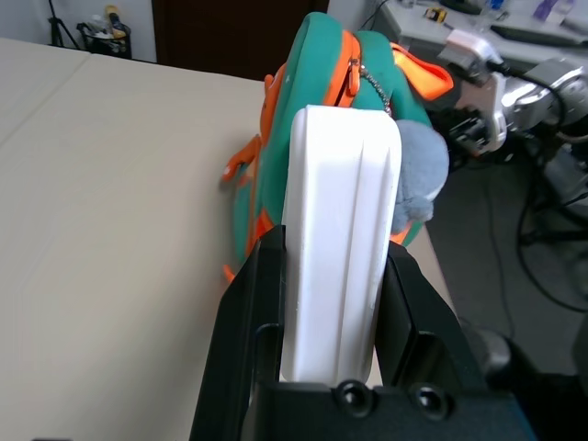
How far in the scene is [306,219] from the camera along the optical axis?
0.099m

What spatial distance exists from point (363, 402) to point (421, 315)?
0.034 m

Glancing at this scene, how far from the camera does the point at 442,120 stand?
41.1 cm

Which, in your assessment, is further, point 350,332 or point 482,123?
point 482,123

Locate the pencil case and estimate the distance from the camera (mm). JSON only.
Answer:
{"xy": [335, 230], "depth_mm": 100}

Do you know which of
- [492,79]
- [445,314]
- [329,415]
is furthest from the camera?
[492,79]

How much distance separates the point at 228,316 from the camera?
0.084 m

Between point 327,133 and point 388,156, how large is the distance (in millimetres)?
17

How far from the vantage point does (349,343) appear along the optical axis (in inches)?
4.31

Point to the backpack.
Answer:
(316, 74)

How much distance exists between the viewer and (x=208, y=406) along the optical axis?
64 millimetres

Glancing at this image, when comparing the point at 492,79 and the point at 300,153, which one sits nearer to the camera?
the point at 300,153

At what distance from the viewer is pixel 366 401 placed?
6.0cm

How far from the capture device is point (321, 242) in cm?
10.1

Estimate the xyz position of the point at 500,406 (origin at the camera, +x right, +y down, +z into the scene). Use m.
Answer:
(0.034, 0.031, 0.060)

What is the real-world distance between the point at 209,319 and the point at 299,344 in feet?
0.877

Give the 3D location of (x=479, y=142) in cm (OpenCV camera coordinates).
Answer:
(20.1, -8.7, 39.2)

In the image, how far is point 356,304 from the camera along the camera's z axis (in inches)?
4.17

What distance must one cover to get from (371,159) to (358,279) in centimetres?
3.4
